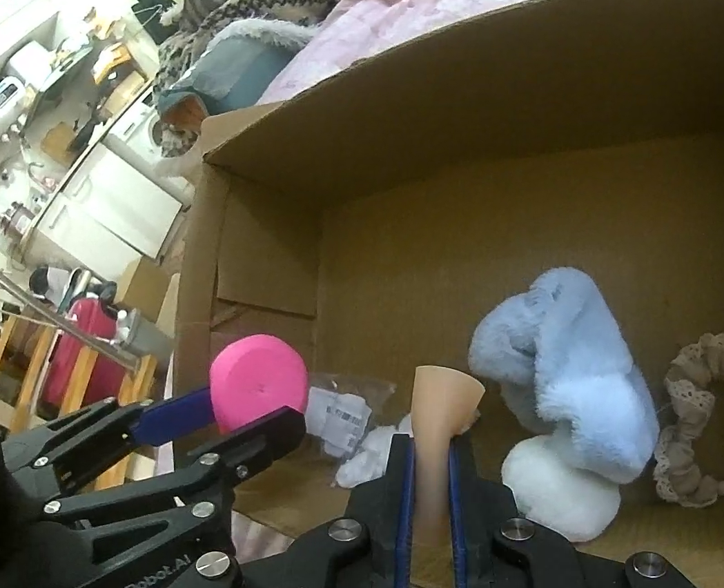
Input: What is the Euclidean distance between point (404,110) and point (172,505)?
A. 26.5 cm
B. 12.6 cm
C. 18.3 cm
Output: C. 18.3 cm
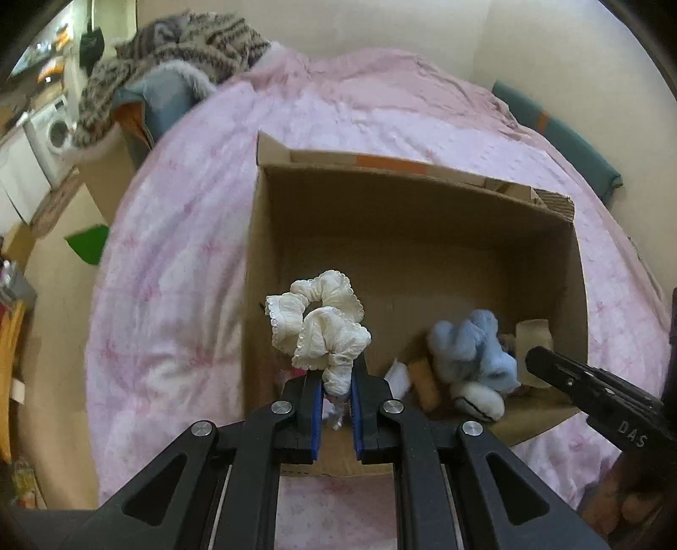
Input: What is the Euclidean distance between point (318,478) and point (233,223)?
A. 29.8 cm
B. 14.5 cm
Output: A. 29.8 cm
